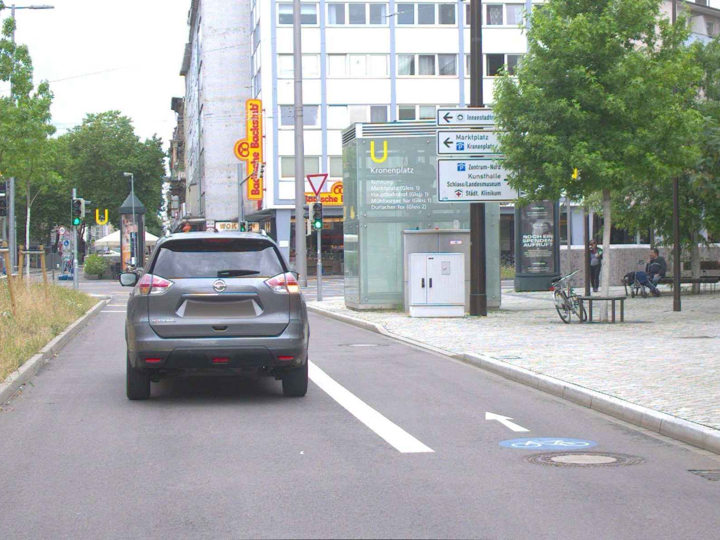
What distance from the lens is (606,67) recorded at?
96.3ft

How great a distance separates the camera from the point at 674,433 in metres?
12.4

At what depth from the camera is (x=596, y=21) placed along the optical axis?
93.0ft

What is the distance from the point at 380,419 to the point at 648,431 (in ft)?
8.07

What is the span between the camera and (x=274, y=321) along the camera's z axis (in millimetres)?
14405

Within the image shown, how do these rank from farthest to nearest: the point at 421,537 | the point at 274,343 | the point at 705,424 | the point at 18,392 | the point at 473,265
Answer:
the point at 473,265, the point at 18,392, the point at 274,343, the point at 705,424, the point at 421,537

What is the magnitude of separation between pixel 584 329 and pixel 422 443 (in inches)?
640

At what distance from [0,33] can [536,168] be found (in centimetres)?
1033

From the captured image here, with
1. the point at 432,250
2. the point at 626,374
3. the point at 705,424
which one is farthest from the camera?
the point at 432,250

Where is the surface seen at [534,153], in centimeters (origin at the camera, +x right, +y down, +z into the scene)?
(332, -221, 2935)

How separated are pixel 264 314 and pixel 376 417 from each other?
1.40 m

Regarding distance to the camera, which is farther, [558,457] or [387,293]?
[387,293]

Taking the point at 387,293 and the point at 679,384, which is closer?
the point at 679,384

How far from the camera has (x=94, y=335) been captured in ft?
92.2

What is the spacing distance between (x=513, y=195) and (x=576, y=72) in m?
4.87

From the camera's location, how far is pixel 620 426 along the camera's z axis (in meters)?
13.5

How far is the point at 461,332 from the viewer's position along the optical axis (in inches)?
1090

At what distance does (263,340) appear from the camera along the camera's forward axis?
14.3 metres

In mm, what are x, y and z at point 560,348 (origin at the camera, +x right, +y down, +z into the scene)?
(2969, 1160, 22864)

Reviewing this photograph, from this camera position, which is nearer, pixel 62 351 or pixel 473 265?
pixel 62 351

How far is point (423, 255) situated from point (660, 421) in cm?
2228

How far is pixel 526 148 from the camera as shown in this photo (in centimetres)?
2974

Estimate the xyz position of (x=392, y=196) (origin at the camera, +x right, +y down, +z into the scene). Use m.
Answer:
(0.77, -1.70, 36.01)
